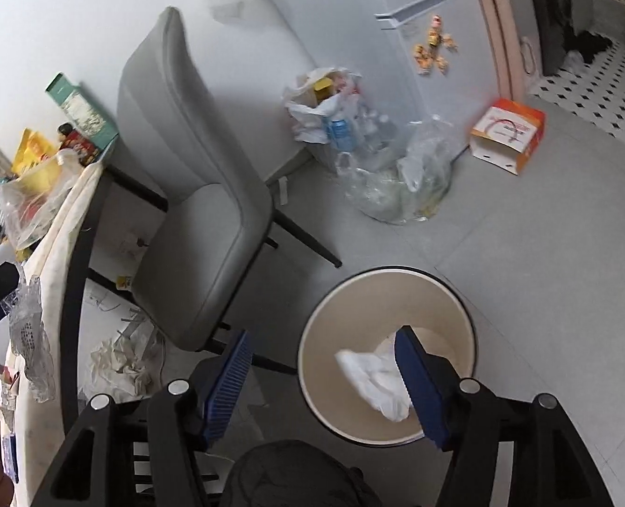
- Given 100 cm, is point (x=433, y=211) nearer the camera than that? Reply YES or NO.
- YES
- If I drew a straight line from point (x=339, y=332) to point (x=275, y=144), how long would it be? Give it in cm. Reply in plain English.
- Just about 95.7 cm.
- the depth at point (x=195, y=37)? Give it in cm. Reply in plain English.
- About 74.2 cm from the camera.
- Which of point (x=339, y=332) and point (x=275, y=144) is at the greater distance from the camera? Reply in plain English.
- My answer is point (x=275, y=144).
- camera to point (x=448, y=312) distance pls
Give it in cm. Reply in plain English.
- Close to 35.6 cm.
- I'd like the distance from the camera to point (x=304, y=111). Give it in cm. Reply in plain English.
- It's about 82.1 cm away.
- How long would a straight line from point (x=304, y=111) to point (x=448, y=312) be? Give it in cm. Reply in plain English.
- Roughly 73.3 cm in a straight line.
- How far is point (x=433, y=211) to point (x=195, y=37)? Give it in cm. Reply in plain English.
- That's roughly 103.2 cm.
